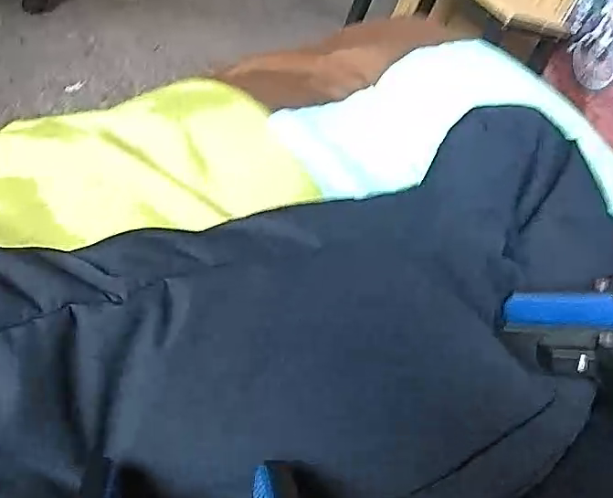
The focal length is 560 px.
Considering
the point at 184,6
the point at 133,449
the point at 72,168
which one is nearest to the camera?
the point at 133,449

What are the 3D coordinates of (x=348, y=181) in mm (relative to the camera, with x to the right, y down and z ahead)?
(23, -35, 293)

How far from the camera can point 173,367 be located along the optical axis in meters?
0.137

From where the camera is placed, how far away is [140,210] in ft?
0.789

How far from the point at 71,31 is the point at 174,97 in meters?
0.988

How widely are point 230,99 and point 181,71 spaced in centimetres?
88.8

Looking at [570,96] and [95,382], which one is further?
[570,96]

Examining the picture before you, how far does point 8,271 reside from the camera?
148 millimetres

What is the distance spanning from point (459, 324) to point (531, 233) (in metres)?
0.117

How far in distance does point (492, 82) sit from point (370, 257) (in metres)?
0.258

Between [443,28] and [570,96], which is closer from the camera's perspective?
[443,28]

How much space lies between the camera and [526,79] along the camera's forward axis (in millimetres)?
417

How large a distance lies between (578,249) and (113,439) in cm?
24.0

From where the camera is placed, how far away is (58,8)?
1.135 m

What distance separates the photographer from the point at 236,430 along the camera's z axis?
0.424 feet

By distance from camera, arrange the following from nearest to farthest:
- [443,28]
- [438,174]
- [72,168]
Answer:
[72,168] → [438,174] → [443,28]

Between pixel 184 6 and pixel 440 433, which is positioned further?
pixel 184 6

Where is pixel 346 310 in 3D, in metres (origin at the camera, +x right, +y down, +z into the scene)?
(0.012, 0.017, 0.162)

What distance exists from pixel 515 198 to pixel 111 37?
1.086 m

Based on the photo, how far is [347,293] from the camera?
0.167m

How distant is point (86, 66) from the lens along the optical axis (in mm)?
1024

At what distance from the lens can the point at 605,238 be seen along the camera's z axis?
10.91 inches

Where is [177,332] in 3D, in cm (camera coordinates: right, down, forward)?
(-3.4, 2.2, 14.4)
